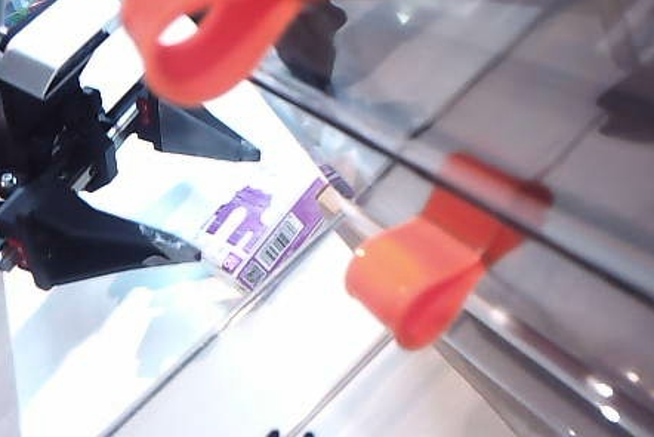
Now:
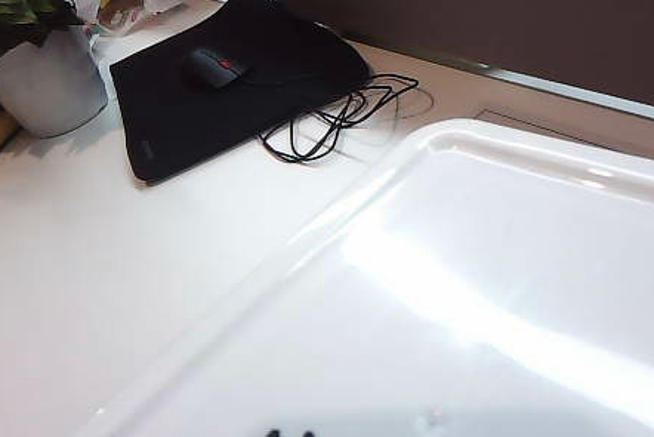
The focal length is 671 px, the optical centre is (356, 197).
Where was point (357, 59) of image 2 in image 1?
out of view
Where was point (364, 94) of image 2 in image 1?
out of view
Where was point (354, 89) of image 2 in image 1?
out of view
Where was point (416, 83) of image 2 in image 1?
out of view
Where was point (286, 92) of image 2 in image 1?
out of view
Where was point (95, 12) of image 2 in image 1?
out of view
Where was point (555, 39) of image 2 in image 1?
out of view
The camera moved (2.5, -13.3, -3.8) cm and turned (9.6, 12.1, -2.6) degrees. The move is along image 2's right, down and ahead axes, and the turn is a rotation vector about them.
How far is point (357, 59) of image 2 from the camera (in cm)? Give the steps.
Same point in image 1: out of view, so can't triangulate
Depth by eye ≈ 78.4 cm
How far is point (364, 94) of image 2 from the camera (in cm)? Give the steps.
Same point in image 1: out of view, so can't triangulate
Depth by eye ≈ 74.8 cm
